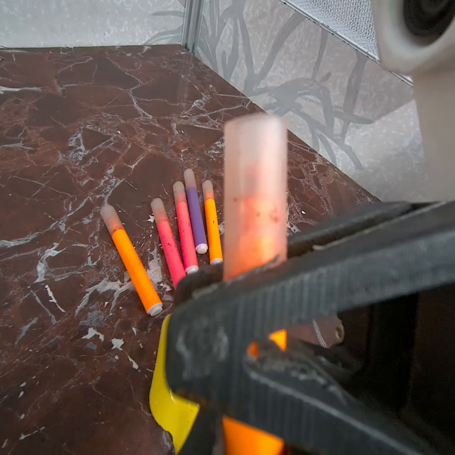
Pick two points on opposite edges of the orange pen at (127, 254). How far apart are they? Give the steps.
Real size ≈ 13.7 cm
Edge pixels: (103, 205), (157, 314)
Size in the image = sqrt((157 - 103)^2 + (314 - 205)^2) = 122 px
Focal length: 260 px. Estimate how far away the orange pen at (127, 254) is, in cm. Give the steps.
Depth = focal length * real size / size in the image = 260 * 13.7 / 122 = 29.2 cm
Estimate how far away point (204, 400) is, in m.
0.049
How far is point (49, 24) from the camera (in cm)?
47.9
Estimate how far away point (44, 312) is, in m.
0.227
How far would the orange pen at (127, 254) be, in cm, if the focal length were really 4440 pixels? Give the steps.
Depth = focal length * real size / size in the image = 4440 * 13.7 / 122 = 498.6 cm
